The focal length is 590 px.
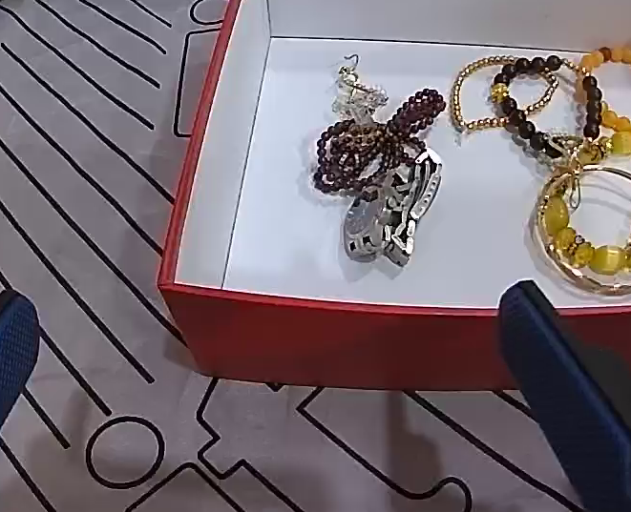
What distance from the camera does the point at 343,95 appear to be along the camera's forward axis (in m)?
0.263

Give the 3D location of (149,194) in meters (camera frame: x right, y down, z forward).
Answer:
(-0.068, -0.024, 0.233)

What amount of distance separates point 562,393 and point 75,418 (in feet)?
0.511

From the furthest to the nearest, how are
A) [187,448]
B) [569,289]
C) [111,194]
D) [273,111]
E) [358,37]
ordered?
[358,37]
[273,111]
[111,194]
[569,289]
[187,448]

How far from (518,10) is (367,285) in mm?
160

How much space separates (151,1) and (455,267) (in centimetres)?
22.3

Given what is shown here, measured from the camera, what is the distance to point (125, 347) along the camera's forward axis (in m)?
0.200

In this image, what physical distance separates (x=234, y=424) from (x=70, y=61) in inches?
8.13

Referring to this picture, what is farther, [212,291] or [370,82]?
[370,82]

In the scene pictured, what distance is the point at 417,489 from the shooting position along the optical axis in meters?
0.177

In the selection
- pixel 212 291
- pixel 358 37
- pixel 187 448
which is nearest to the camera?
pixel 212 291

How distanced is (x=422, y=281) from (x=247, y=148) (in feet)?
0.308

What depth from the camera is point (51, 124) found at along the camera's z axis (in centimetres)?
25.2

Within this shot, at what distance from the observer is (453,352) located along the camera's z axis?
15.9cm

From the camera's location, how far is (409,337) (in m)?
0.150

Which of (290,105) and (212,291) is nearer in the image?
(212,291)

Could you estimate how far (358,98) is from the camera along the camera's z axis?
26.0 cm

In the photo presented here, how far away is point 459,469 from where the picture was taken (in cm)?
18.0

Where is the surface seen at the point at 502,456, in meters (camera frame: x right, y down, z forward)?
(0.062, 0.069, 0.181)

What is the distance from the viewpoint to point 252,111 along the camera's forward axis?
24.8 cm

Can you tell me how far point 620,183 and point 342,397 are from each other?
0.150 m

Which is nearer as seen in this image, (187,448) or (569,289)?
(187,448)

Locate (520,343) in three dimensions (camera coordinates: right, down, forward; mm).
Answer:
(40, 18, 109)
